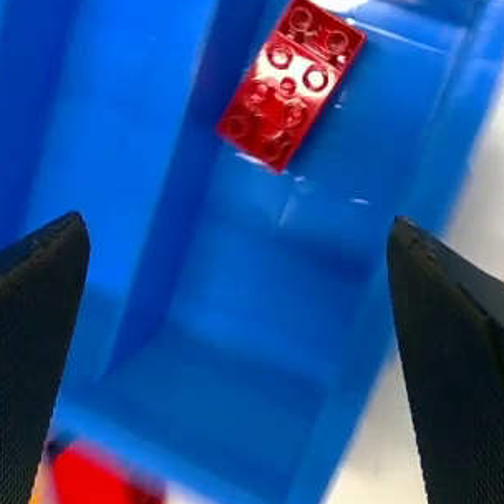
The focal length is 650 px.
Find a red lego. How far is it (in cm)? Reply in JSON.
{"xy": [312, 48], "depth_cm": 25.8}
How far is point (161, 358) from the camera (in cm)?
27.4
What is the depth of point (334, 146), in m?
0.277
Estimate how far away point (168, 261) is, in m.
0.279
